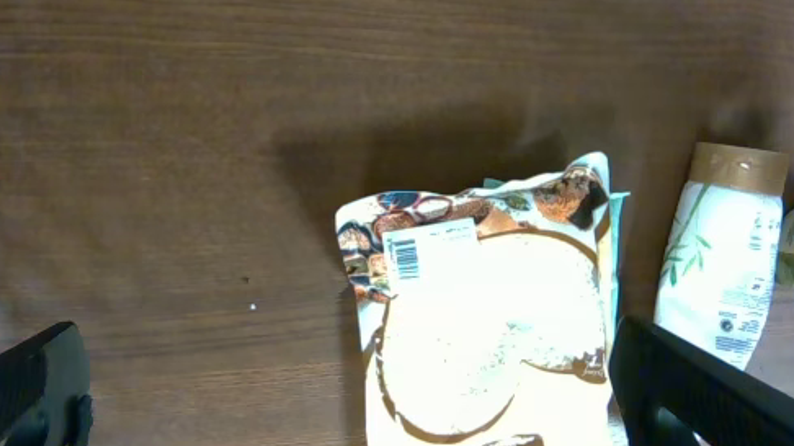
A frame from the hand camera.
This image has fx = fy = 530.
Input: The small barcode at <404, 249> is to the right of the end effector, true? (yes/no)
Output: yes
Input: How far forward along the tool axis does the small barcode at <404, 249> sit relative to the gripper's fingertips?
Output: 16.0 centimetres
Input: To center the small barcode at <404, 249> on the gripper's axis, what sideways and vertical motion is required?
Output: 2.8 centimetres to the right / 9.1 centimetres down
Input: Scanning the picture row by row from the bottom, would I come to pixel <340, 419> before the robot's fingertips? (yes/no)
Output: yes
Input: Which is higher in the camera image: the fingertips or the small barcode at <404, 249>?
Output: the small barcode at <404, 249>
